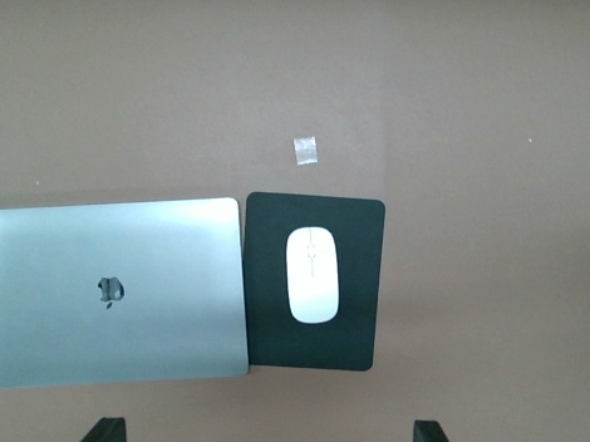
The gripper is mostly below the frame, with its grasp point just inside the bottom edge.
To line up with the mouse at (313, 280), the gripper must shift right.
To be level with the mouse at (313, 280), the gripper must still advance 39.1 centimeters.
